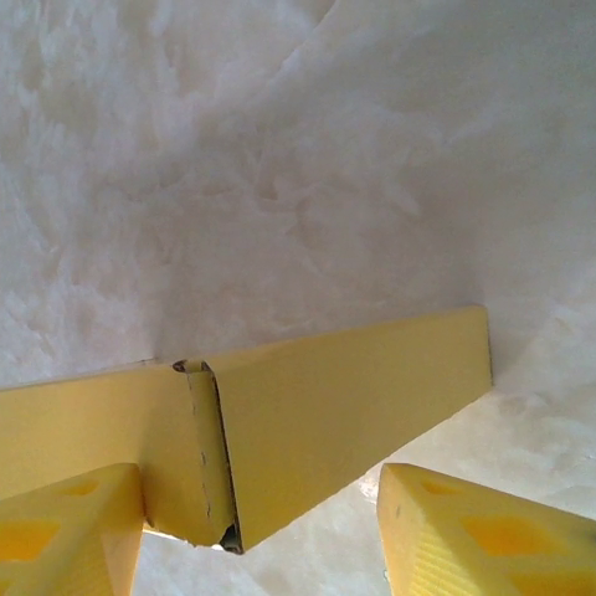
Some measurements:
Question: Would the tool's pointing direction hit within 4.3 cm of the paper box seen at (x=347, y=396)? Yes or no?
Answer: Yes.

